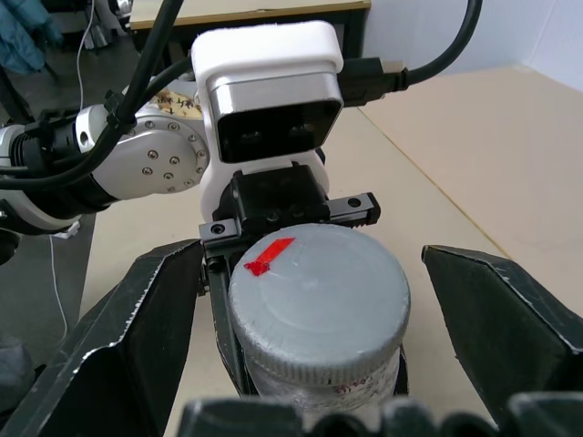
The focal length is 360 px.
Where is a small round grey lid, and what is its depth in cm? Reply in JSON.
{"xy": [321, 319], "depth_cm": 8.3}
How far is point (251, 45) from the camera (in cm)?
10.7
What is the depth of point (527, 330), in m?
0.064
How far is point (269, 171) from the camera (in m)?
0.156
